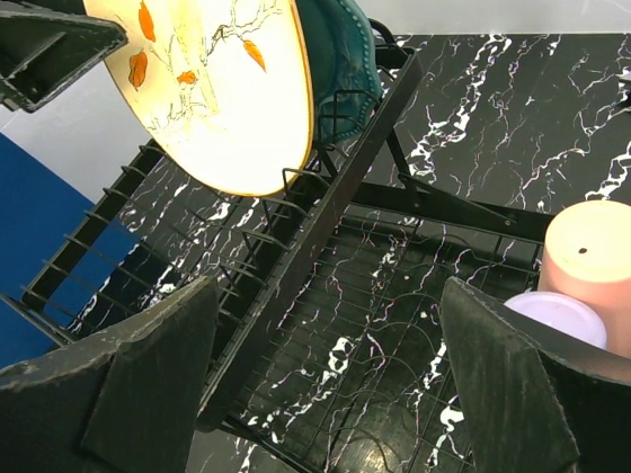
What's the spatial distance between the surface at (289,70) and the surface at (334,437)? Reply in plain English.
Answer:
From the surface at (289,70) to the surface at (334,437) it is 33.8 centimetres.
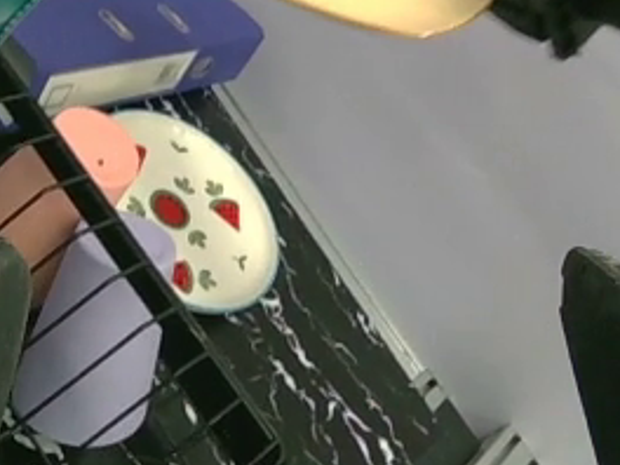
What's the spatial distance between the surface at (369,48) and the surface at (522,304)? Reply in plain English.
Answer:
From the surface at (369,48) to the surface at (522,304) it is 30.9 centimetres.
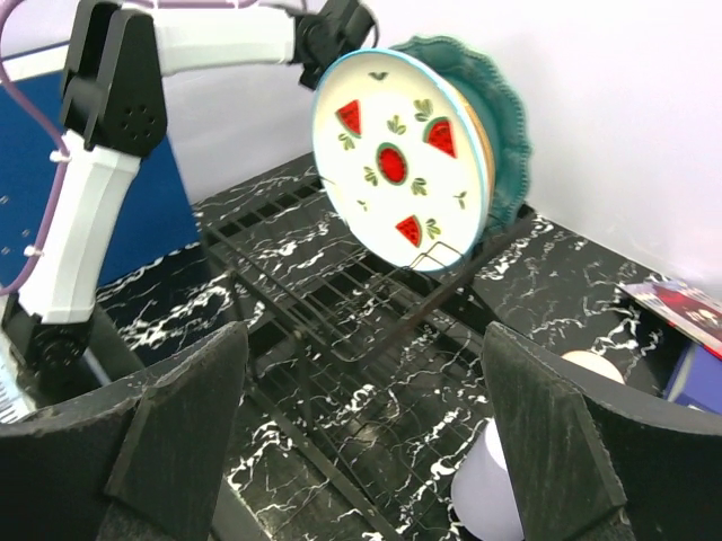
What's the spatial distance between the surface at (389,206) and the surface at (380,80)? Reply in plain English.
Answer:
From the surface at (389,206) to the surface at (380,80) it is 12.1 centimetres.
